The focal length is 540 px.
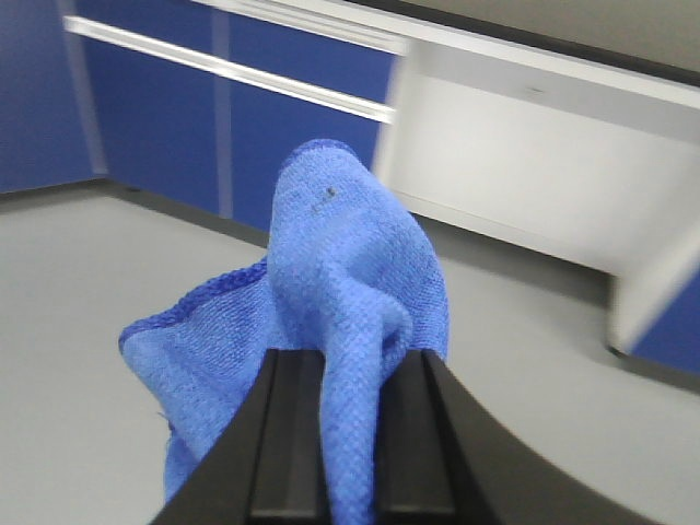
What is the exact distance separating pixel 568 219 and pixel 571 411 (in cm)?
54.8

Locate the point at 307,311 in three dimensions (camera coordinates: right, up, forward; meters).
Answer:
(-0.009, -0.015, 0.123)

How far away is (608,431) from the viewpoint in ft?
4.09

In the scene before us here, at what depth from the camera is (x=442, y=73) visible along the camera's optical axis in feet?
4.60

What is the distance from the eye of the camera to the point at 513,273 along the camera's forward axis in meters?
1.61

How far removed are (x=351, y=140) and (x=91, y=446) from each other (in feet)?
2.67

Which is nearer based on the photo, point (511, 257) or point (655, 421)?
point (655, 421)

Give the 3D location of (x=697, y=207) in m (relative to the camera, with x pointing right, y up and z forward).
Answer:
(0.752, 0.081, 1.176)

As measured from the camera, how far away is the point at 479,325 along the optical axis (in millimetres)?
1442

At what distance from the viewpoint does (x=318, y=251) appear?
124 mm

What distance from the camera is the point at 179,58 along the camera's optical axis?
121.8 cm

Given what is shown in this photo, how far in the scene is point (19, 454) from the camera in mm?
1031

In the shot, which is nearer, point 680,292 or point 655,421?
point 680,292

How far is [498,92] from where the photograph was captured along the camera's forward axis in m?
1.38

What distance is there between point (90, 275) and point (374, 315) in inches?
56.77

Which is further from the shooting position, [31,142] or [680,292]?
[31,142]

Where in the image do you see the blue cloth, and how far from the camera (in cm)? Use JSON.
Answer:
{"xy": [340, 252], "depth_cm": 12.3}

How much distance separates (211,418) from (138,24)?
1.26 meters
